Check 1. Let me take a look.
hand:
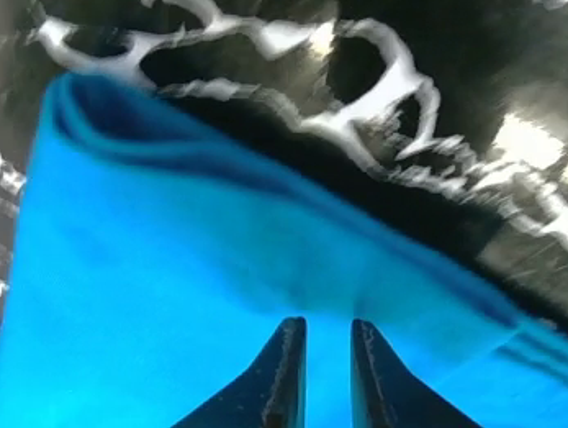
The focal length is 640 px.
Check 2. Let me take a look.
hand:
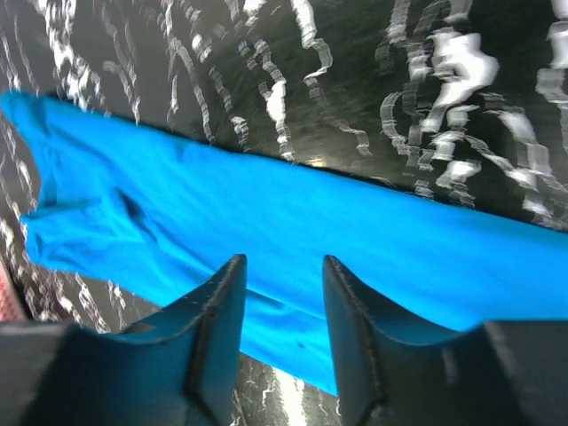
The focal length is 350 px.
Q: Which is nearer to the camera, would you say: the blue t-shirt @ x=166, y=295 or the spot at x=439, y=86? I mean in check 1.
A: spot at x=439, y=86
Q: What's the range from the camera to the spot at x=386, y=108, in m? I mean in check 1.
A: 0.124
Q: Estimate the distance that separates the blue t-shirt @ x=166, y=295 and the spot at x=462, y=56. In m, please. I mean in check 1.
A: 0.097
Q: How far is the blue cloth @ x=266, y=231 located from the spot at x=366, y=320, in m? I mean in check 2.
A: 0.212
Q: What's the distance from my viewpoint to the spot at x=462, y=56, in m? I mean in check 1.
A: 0.114
